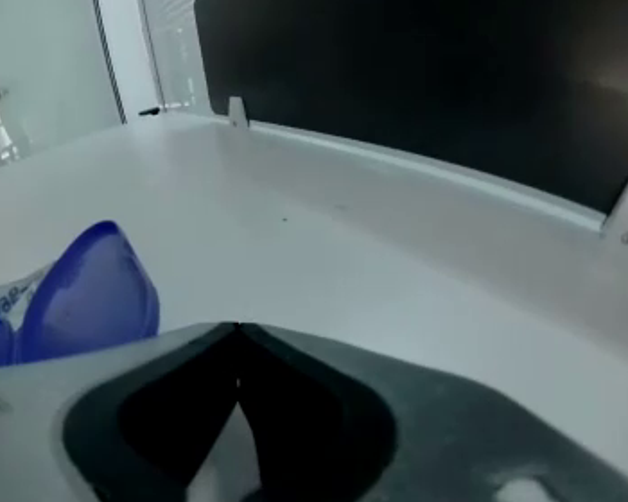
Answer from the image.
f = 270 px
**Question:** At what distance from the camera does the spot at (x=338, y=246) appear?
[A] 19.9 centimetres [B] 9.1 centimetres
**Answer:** [A] 19.9 centimetres

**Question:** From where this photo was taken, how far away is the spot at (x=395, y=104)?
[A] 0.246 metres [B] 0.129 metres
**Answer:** [A] 0.246 metres

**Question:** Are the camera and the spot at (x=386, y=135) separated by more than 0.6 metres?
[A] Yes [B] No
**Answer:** [B] No

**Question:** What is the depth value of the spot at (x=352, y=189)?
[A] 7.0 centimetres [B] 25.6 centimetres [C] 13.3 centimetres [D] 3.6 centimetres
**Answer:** [B] 25.6 centimetres

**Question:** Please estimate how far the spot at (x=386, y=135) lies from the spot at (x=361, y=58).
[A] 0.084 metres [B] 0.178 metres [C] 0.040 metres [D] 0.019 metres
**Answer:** [A] 0.084 metres

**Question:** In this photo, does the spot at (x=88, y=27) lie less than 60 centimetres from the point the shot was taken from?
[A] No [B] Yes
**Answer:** [A] No

